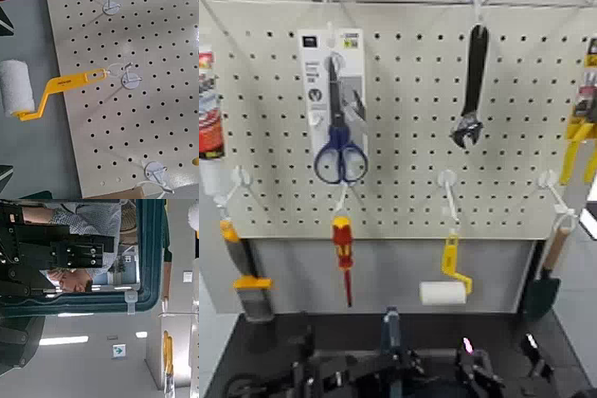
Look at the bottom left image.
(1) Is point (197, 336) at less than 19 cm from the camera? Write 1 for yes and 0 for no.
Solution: 0
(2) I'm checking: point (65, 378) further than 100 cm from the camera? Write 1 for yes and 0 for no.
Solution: 1
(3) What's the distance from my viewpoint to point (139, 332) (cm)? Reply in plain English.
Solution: The depth of point (139, 332) is 376.1 cm.
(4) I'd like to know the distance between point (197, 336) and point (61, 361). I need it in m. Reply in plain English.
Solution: Measured in 3D, the distance from point (197, 336) to point (61, 361) is 3.319 m.
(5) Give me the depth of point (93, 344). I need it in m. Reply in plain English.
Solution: Measured from the camera, point (93, 344) is 3.682 m away.
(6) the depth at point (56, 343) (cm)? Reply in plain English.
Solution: The distance between the lens and point (56, 343) is 382.6 cm.
